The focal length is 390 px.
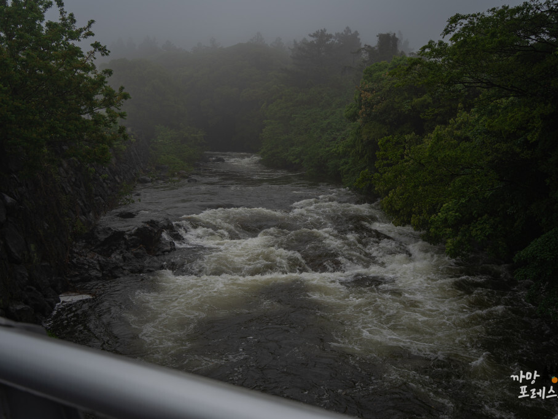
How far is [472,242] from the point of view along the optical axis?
13.0 meters

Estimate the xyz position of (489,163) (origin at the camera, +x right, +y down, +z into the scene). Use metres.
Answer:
(5.30, -1.17, 9.83)

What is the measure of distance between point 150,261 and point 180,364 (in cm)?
540

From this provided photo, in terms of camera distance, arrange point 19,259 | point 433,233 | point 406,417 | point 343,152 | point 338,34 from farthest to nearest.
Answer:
point 338,34, point 343,152, point 433,233, point 19,259, point 406,417

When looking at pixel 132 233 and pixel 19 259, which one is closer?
pixel 19 259

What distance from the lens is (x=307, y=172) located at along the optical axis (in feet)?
99.6

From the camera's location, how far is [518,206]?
9337 millimetres

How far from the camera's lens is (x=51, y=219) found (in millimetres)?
10823

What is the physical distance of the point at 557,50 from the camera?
23.9 feet

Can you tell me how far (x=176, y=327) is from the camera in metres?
8.32

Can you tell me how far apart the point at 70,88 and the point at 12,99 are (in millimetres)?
1799

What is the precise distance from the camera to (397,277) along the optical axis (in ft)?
36.2

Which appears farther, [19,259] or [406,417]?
[19,259]

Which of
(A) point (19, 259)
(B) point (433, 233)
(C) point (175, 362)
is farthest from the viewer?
(B) point (433, 233)

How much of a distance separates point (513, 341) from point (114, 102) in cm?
1167

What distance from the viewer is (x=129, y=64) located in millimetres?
50331

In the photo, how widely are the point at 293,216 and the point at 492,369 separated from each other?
34.4 ft

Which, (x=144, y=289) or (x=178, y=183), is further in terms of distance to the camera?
(x=178, y=183)

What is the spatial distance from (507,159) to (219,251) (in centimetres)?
864

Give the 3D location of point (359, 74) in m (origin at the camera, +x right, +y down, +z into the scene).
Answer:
(9.57, -16.07, 46.19)

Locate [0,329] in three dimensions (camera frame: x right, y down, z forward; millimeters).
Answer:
(-673, 290, 919)

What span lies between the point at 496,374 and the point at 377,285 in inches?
159

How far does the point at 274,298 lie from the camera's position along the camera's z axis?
9.79 meters
